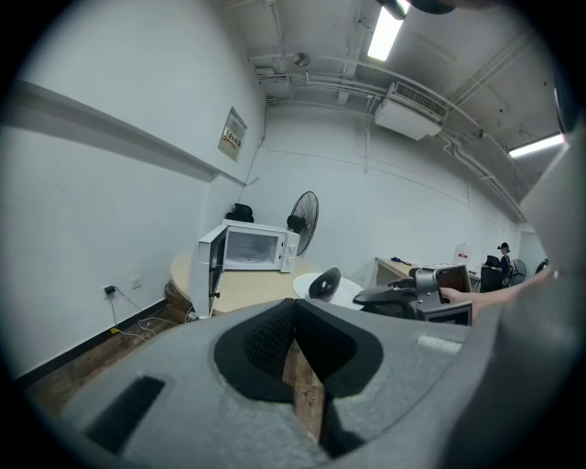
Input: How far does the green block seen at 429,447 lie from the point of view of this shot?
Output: I don't see any green block in this image.
Input: Point to an eggplant, then give the depth in metres.
Output: 325,285, 0.23 m
Input: Is a microwave visible? Write 1 for yes and 0 for no.
Output: 1
Input: Locate a small wall notice with one point.
Output: 233,135
